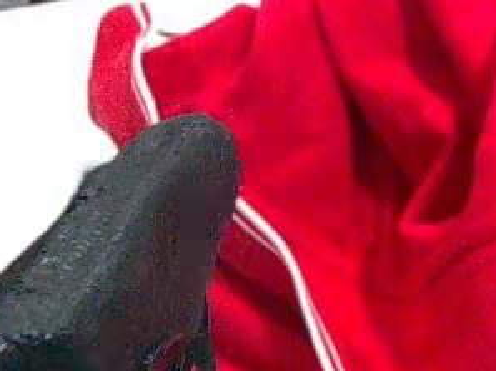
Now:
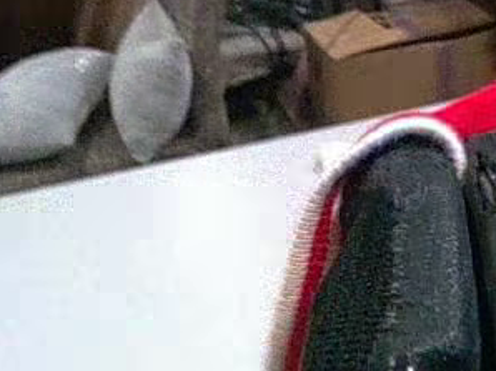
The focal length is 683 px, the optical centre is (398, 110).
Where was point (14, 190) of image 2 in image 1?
out of view
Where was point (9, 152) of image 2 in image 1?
out of view
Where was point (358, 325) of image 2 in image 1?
on the gripper
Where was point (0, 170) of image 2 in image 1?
out of view
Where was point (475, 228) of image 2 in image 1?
on the gripper
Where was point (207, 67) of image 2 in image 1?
out of view
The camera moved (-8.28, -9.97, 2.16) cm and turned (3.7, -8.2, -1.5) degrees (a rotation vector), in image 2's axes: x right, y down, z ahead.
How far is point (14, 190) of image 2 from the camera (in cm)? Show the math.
Same point in image 1: out of view, so can't triangulate
Depth by eye ≈ 116.7 cm
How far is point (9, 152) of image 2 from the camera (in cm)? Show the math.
Same point in image 1: out of view, so can't triangulate
Depth by eye ≈ 114.4 cm
